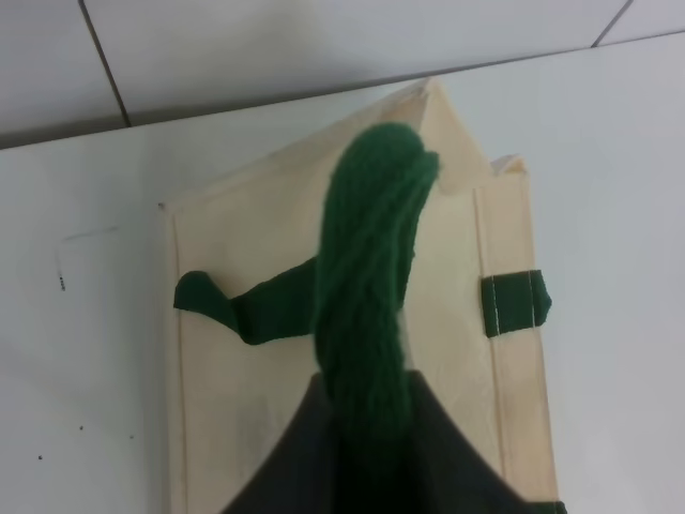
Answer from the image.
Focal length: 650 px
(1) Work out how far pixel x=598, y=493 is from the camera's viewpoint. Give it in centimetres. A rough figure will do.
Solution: 43 cm
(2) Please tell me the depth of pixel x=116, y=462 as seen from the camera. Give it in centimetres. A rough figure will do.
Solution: 40 cm
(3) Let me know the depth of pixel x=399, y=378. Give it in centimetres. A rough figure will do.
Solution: 10 cm
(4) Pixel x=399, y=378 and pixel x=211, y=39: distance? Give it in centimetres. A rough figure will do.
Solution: 37 cm
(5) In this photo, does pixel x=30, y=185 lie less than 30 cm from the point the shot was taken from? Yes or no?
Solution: no
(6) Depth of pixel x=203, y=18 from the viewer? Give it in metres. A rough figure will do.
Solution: 0.40 m
